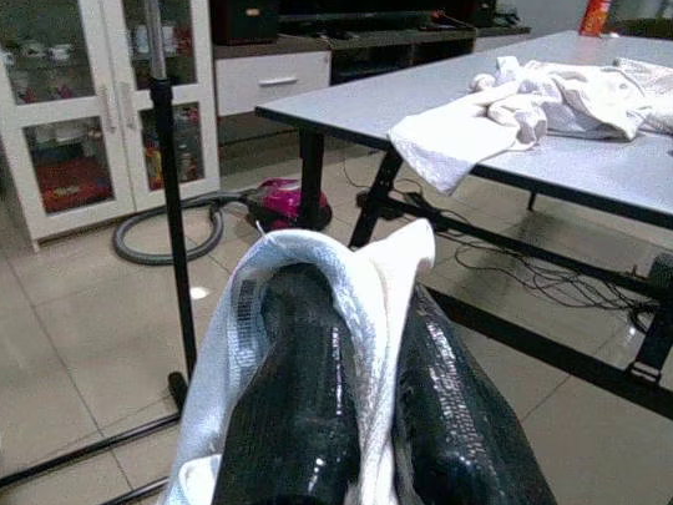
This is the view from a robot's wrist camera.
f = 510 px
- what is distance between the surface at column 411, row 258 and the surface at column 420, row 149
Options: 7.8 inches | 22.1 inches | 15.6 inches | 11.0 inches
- 22.1 inches
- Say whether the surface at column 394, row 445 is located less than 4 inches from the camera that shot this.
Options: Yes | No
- Yes
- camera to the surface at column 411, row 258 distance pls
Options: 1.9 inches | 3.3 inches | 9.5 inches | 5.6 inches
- 3.3 inches
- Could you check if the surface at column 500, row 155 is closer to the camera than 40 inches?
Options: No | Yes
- Yes
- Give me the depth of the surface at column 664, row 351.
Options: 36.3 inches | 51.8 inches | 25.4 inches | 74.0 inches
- 25.4 inches
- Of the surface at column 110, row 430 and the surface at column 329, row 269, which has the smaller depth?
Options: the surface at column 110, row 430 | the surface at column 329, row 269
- the surface at column 329, row 269
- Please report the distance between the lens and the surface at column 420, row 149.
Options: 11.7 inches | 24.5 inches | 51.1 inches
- 24.5 inches
